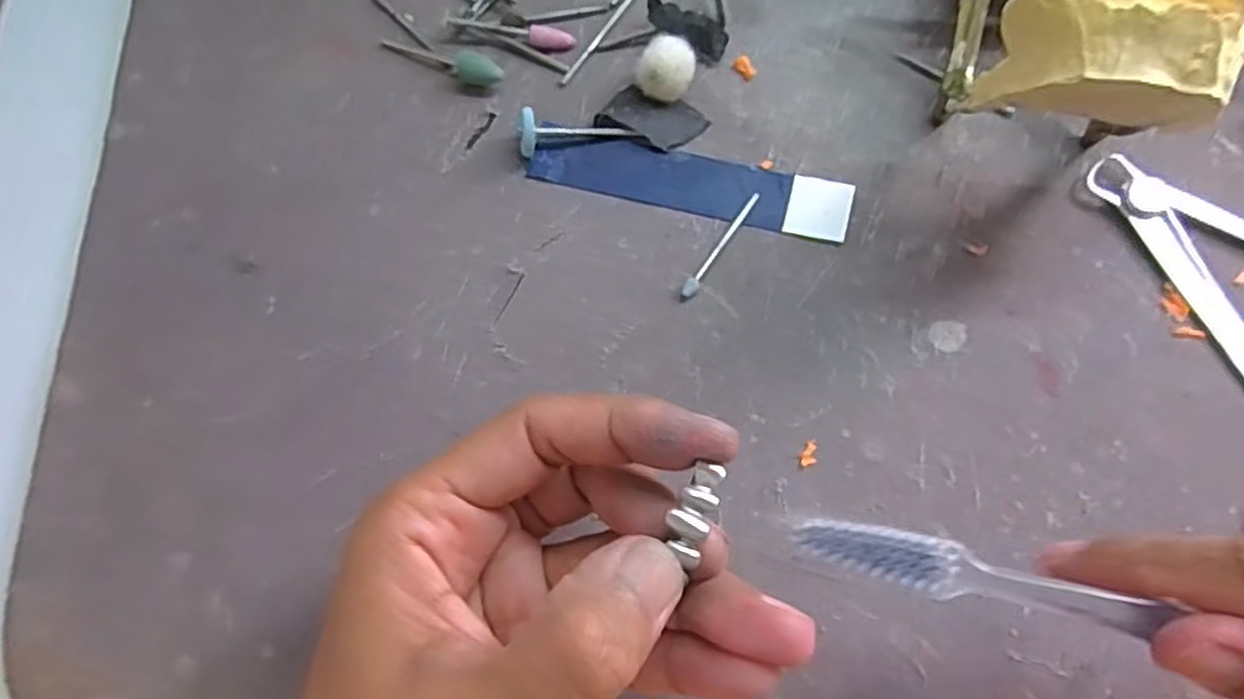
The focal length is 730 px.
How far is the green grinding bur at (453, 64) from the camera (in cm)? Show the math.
Endpoints: (382, 41), (502, 80)
Real size ≈ 4.3 cm
Size in the image = √((502 − 382)² + (80 − 41)²) = 126 px
Distance from the camera = focal length × real size ÷ size in the image = 730 × 4.3 ÷ 126 = 24.9 cm
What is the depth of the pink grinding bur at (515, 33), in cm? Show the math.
Endpoints: (448, 25), (576, 43)
Real size ≈ 4.5 cm
Size in the image = √((576 − 448)² + (43 − 25)²) = 129 px
Distance from the camera = focal length × real size ÷ size in the image = 730 × 4.5 ÷ 129 = 25.5 cm
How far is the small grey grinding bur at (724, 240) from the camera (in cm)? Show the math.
Endpoints: (754, 194), (681, 301)
Real size ≈ 4.1 cm
Size in the image = √((754 − 681)² + (301 − 194)²) = 130 px
Distance from the camera = focal length × real size ÷ size in the image = 730 × 4.1 ÷ 130 = 23.0 cm
